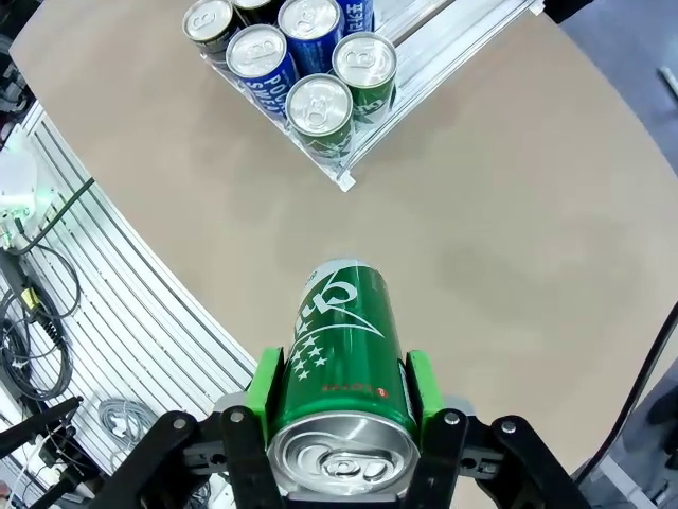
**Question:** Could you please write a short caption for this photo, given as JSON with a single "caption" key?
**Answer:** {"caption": "A gripper holds a green can above a tan surface, with more cans grouped nearby"}

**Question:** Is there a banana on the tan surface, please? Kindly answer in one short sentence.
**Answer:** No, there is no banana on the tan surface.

**Question:** Estimate the distance from the camera to the green can at 344,362. Give it in centimetres. Just the number.
**Answer:** 11.8

**Question:** How far from the camera would you say point 573,402 is, in centimetres? Just the number.
**Answer:** 42.5

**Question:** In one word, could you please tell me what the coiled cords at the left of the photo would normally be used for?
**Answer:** Wiring

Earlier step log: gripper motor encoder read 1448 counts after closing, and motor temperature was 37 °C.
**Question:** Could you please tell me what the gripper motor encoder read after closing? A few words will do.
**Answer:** It read 1448 counts.

